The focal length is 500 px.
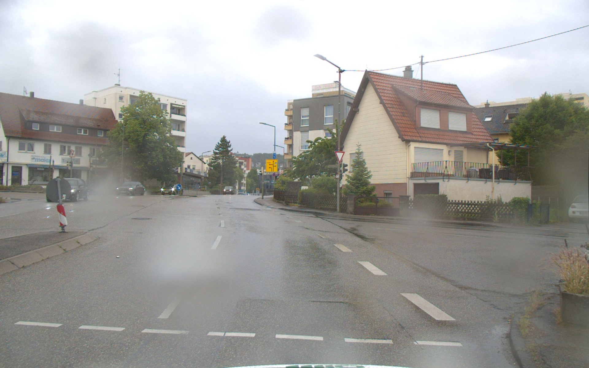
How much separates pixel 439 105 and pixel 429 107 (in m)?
0.85

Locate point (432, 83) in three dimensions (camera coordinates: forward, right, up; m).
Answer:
(36.51, 9.80, 6.87)

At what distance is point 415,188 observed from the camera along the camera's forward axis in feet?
99.1

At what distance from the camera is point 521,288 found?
8.16 meters

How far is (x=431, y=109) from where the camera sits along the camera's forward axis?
32485 millimetres

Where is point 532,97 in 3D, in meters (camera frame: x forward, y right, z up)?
(39.58, 18.65, 6.35)

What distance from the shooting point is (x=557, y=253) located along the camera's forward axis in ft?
20.0

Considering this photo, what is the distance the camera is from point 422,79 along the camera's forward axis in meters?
35.6

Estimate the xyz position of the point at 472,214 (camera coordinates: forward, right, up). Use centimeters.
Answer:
(2454, 857, -157)

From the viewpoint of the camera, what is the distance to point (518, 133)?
3835 centimetres

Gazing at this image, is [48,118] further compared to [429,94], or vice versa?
[48,118]

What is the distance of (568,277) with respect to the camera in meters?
5.67

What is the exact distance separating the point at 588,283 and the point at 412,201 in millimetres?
21248

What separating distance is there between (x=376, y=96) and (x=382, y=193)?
20.8 feet

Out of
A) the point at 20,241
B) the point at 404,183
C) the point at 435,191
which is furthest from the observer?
the point at 404,183

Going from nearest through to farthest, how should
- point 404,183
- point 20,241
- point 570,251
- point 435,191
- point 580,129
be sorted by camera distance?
point 570,251 < point 20,241 < point 435,191 < point 404,183 < point 580,129

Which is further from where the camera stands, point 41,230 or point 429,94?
point 429,94

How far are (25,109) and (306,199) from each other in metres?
55.7

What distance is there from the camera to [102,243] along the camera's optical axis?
12135 mm

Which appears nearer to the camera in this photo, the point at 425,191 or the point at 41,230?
the point at 41,230

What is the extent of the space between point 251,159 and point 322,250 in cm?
4878

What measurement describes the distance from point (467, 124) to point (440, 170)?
4441mm

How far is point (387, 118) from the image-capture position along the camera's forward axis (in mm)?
32455
